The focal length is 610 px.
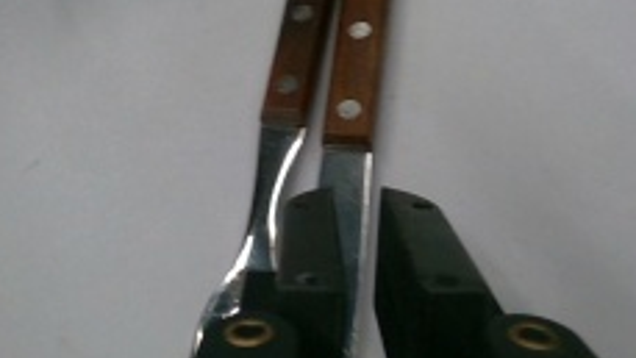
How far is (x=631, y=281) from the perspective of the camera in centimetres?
13.6

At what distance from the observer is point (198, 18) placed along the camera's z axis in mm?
199

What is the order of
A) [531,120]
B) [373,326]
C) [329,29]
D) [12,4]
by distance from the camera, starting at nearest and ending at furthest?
[373,326] → [531,120] → [329,29] → [12,4]

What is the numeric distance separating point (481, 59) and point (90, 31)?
0.420 feet

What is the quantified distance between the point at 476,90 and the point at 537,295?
0.06 m

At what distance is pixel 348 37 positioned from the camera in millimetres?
169

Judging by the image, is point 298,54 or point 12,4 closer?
point 298,54

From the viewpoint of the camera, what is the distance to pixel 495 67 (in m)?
0.17

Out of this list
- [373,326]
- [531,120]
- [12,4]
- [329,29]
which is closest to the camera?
[373,326]

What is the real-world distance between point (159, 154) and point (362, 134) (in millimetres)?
59

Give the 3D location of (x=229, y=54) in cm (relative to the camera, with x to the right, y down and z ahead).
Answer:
(-2.8, -3.9, 18.8)

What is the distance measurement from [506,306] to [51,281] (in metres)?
0.11

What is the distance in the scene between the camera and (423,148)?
0.529 feet

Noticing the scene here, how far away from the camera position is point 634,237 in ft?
0.46

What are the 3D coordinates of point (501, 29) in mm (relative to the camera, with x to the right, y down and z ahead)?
(53, -43, 178)

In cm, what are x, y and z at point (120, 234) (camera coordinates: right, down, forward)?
(-5.3, 1.5, 16.0)

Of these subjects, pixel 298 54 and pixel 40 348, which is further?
pixel 298 54

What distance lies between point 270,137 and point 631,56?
0.10 metres

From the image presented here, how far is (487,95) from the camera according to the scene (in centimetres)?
16.7

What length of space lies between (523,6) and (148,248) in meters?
0.13

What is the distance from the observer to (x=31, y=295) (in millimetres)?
154

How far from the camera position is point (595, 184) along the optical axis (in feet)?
0.49

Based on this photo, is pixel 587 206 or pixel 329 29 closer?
pixel 587 206
